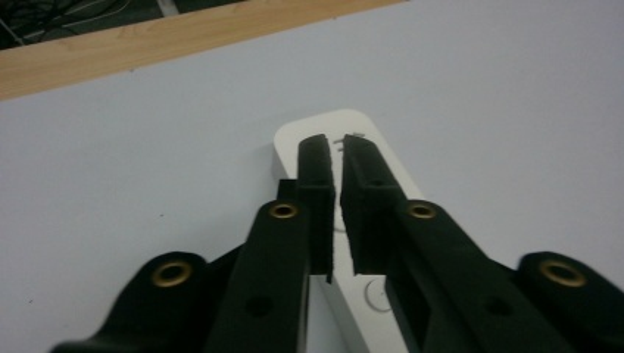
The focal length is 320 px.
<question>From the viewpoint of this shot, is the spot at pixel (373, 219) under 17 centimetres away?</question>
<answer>yes</answer>
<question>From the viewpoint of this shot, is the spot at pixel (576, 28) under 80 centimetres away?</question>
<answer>yes</answer>
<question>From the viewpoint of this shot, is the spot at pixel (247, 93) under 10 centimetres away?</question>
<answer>no</answer>
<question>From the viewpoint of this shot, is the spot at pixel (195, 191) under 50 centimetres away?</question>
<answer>yes</answer>
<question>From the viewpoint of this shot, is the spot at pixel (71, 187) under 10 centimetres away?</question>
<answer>no</answer>
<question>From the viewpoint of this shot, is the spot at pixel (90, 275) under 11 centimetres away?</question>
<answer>no</answer>
